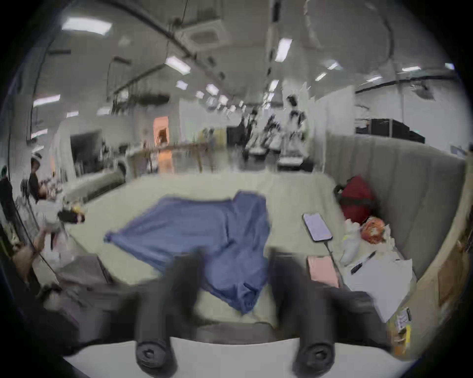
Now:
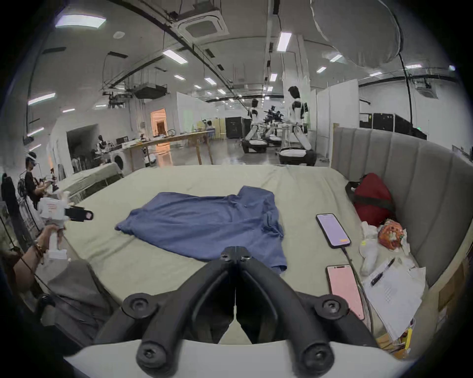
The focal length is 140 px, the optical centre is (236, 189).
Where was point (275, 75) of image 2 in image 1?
[275, 83]
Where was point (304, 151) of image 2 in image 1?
[301, 158]
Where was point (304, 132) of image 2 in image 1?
[302, 140]
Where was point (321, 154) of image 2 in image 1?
[319, 160]
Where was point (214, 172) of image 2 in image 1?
[212, 180]
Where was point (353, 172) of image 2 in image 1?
[342, 175]
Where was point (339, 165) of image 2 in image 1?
[330, 170]
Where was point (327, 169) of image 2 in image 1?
[319, 174]
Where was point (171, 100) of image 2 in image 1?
[173, 108]
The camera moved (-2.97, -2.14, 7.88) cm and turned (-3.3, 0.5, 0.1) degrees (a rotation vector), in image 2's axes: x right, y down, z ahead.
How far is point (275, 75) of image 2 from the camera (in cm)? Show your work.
Same point in image 1: (275, 83)
Lens distortion: too large to triangulate
Depth: about 512.0 cm
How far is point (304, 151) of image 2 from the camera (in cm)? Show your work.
Same point in image 1: (301, 158)
Lens distortion: too large to triangulate
Depth: about 225.6 cm
